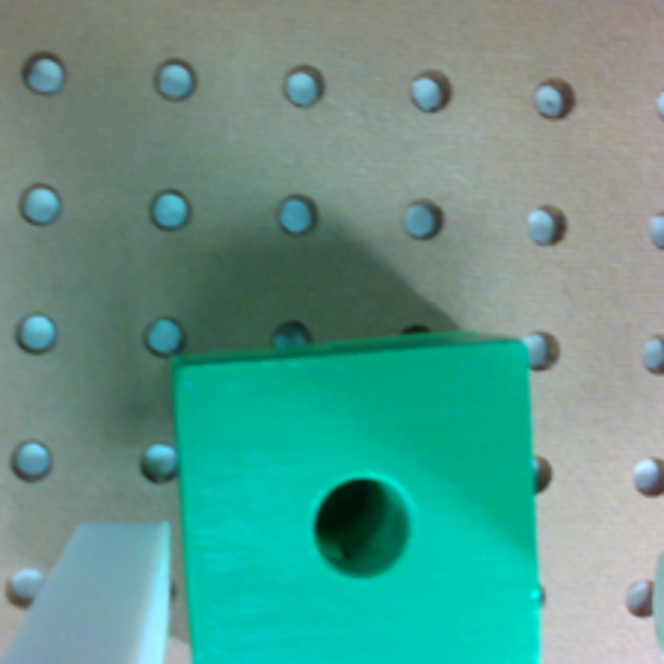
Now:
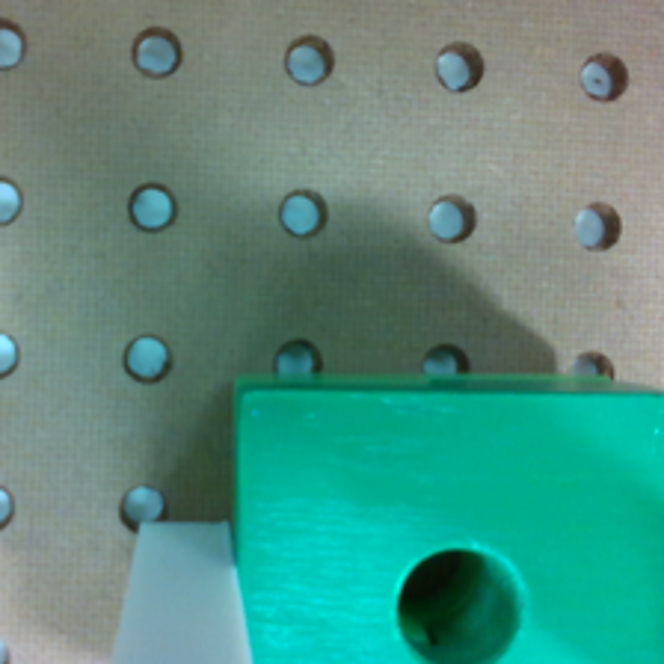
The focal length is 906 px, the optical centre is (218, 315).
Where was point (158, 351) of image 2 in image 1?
[174, 331]
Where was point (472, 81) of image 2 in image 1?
[442, 103]
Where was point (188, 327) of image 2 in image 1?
[199, 311]
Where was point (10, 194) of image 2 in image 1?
[50, 199]
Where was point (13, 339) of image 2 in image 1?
[52, 321]
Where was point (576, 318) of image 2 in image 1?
[529, 305]
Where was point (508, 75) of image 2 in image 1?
[471, 98]
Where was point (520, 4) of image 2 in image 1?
[482, 38]
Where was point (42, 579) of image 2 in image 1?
[76, 523]
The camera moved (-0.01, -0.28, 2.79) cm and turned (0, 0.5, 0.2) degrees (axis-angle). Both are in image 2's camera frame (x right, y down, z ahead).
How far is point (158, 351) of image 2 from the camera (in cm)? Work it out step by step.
In image 1: (174, 331)
Lens distortion: small
With the camera's turn undone = (174, 331) rotated by (0, -0.5, -0.2) degrees = (166, 331)
Parallax in y = 331 - 351 = -20 px
Pixels from centre = 331 - 315 = 16 px
Depth = (focal length × move down - pixels from centre × move ahead) / parallax = (906 × (-0.28) - 16 × 2.79) / (-20) = (-253.68 - 44.64) / (-20) = -298.32 / (-20) = 14.9 cm
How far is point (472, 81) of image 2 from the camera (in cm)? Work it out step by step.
In image 1: (442, 103)
Lens distortion: small
With the camera's turn undone = (442, 103) rotated by (0, -0.5, -0.2) degrees = (433, 103)
Parallax in x = 433 - 472 = -39 px
Pixels from centre = 433 - 218 = 215 px
Depth = (focal length × move right - pixels from centre × move ahead) / parallax = (906 × (-0.01) - 215 × 2.79) / (-39) = (-9.06 - 599.85) / (-39) = -608.91 / (-39) = 15.6 cm
